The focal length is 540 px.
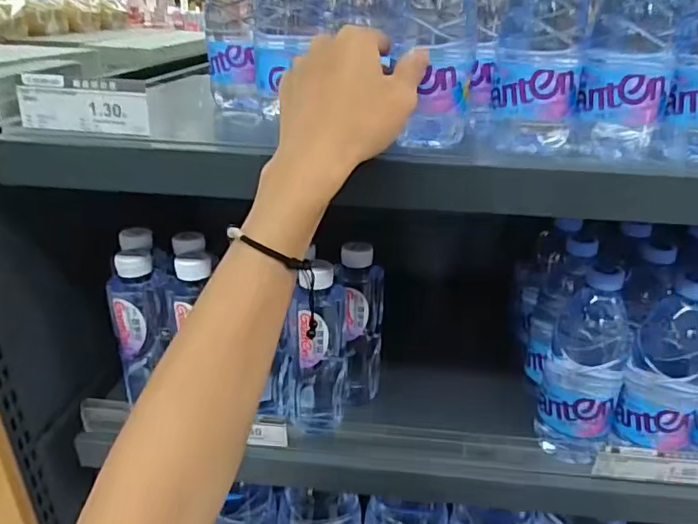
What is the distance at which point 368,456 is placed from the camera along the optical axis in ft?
1.776

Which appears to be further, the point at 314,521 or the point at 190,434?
the point at 314,521

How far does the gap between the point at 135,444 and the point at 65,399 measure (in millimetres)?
350

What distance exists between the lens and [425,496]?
1.807 feet

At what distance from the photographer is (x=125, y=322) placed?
0.525 metres

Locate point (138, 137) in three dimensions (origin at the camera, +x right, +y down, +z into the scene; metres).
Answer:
(-0.160, -0.094, 0.421)

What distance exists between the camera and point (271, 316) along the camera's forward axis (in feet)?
1.058

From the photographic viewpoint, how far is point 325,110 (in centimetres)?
32.6

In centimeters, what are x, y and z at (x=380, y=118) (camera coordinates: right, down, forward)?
(2.0, -8.9, 33.6)

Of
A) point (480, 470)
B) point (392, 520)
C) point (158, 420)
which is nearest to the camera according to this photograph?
point (158, 420)

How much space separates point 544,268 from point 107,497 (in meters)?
0.481

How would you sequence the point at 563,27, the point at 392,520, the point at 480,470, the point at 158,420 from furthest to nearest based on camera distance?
the point at 392,520
the point at 480,470
the point at 563,27
the point at 158,420

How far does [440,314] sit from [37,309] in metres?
0.508

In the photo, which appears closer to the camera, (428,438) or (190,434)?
(190,434)

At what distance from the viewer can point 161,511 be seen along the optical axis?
0.288 meters

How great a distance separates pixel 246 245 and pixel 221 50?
0.295m

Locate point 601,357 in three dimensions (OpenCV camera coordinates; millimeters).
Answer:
(230, 87, 483)

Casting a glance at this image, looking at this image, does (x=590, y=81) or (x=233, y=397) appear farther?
(x=590, y=81)

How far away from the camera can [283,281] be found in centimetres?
32.1

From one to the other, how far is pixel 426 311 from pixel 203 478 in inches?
21.09

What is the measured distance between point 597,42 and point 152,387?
1.249 ft

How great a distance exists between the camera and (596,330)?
47.3 cm

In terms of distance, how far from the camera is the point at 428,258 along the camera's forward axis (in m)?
0.817
